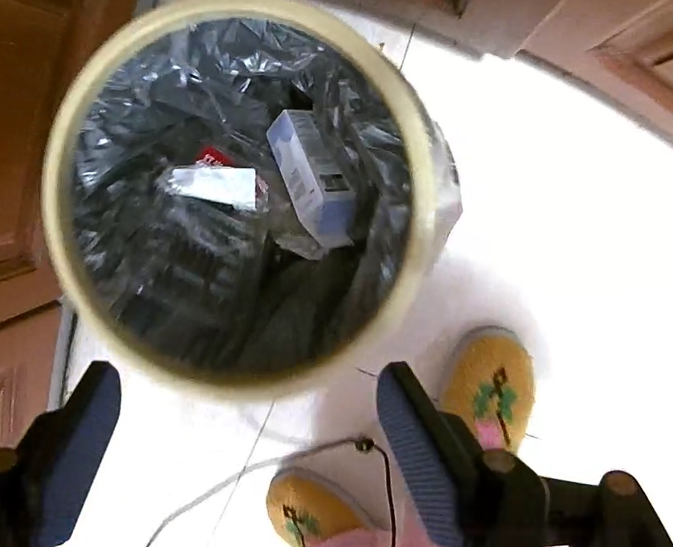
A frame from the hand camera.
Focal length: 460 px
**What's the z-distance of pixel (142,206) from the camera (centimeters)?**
30.3

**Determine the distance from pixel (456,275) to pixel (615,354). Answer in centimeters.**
23.4

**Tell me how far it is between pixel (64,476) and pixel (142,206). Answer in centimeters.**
26.3

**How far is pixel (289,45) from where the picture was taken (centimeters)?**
24.2

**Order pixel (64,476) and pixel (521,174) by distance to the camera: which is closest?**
pixel (64,476)

